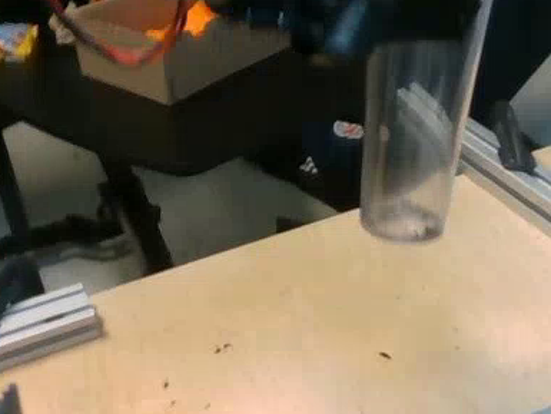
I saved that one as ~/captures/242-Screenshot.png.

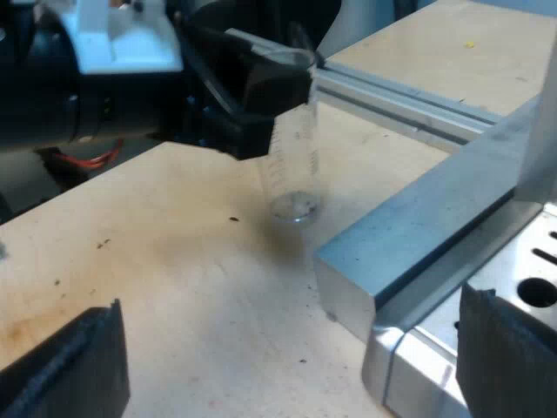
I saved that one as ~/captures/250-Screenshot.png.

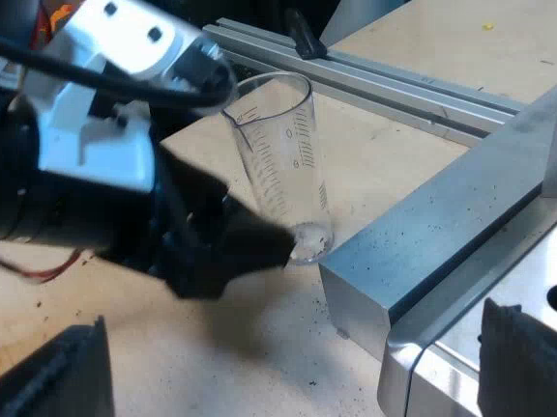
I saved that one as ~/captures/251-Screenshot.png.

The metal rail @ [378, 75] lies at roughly 19.9 inches from the camera.
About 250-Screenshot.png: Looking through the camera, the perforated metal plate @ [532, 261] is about 10.5 inches away.
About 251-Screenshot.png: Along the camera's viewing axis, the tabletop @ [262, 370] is 12.7 inches out.
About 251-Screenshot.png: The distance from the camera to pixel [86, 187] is 9.8 inches.
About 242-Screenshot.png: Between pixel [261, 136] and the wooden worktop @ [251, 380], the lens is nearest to the wooden worktop @ [251, 380].
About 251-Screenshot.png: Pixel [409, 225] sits 12.3 inches from the camera.
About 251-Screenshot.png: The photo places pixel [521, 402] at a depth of 3.6 inches.
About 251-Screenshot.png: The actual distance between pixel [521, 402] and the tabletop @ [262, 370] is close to 9.6 inches.
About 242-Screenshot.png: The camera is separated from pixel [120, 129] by 39.7 inches.
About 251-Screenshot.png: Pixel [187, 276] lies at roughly 9.9 inches from the camera.
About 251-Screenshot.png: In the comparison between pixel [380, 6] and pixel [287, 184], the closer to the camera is pixel [287, 184].
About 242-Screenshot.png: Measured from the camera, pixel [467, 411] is 19.9 inches away.
